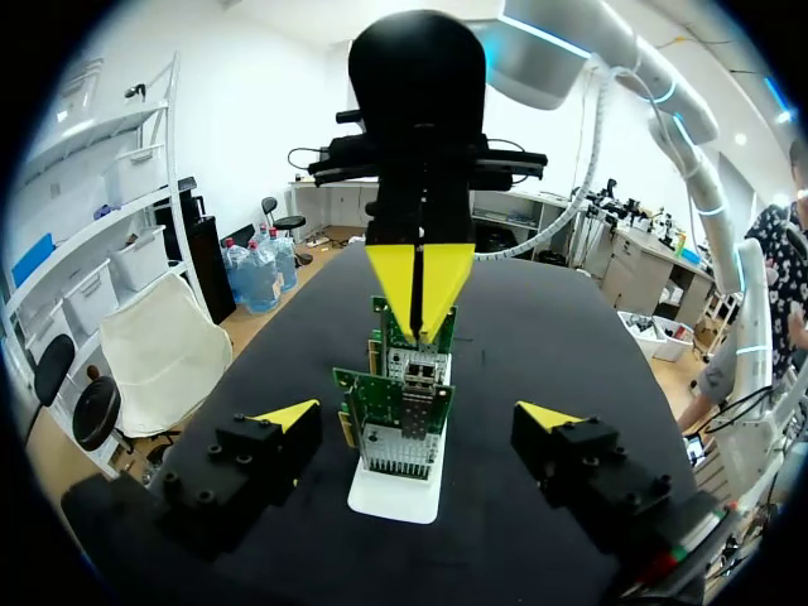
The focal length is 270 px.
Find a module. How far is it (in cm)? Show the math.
Location: (402, 423)
Endpoints: (335, 377), (452, 396)
Size in pixels = √((452 - 335)² + (396 - 377)²) = 119 px
Real size ≈ 6.5 cm
Depth = focal length · real size / size in pixels = 270 · 6.5 / 119 = 14.7 cm
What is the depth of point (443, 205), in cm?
11.3
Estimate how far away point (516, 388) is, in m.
0.32
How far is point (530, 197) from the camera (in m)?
2.17
